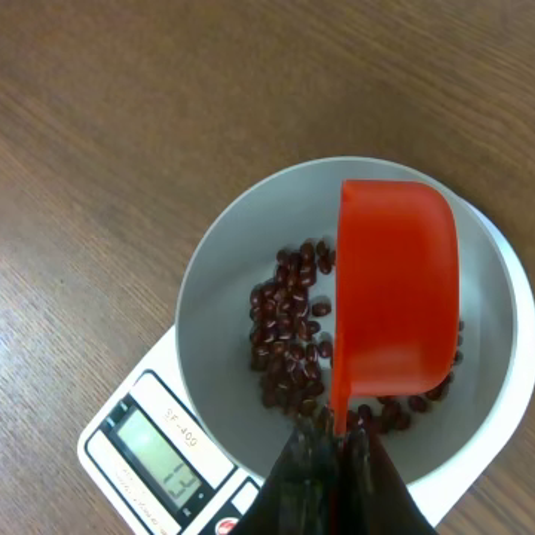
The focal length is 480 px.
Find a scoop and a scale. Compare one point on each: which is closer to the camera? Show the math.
Scoop: pixel (397, 245), depth ≈ 10.1 cm
Scale: pixel (176, 488), depth ≈ 22.7 cm
Comparison: 10.1 < 22.7
Answer: scoop
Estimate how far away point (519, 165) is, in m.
0.26
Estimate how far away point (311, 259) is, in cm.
21.6
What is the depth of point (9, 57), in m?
0.34
